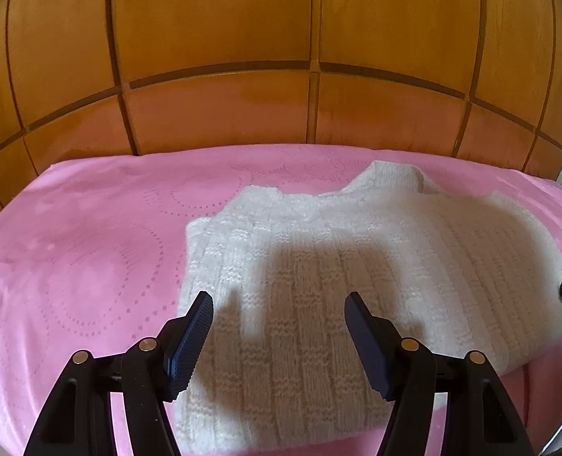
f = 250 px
- How much more remote from the camera is pixel (255, 95) than pixel (242, 404)?
[a] 12.5 in [b] 7.5 in
- a
- Check whether the sweater near (360, 272) lies at a greater depth than pixel (109, 196).
[a] Yes [b] No
- b
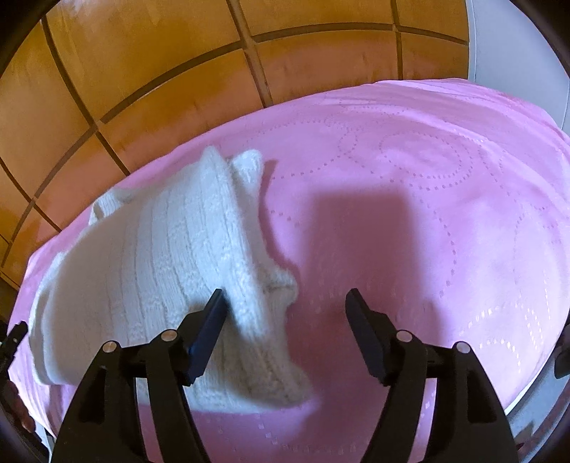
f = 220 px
- How much more remote from the camera is the pink bedspread near (427, 213) than pixel (321, 395)?
[a] 2.2 in [b] 3.8 in
- a
- Check whether pixel (252, 60) lies at a greater depth than pixel (361, 144).
[a] Yes [b] No
- a
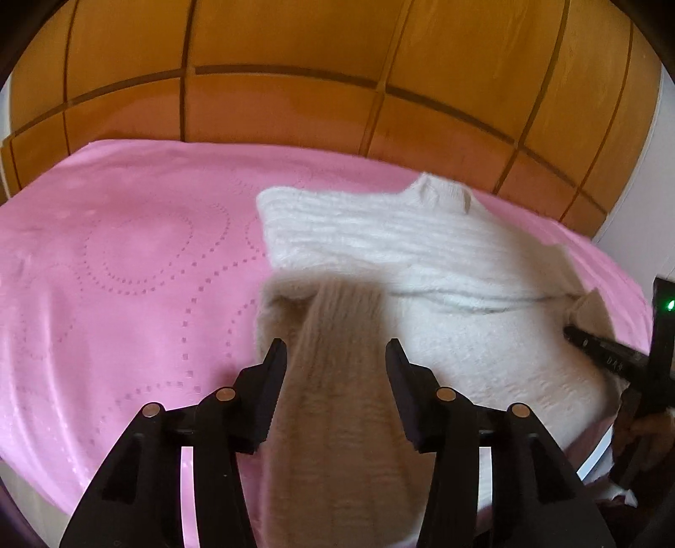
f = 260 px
- How much more remote from the camera is pixel (424, 99) than the pink blanket near (127, 261)?
[a] 10.0 in [b] 35.6 in [c] 18.9 in [d] 5.3 in
- a
- Check whether pixel (257, 294) lies at a greater depth than pixel (327, 131).
[a] Yes [b] No
- b
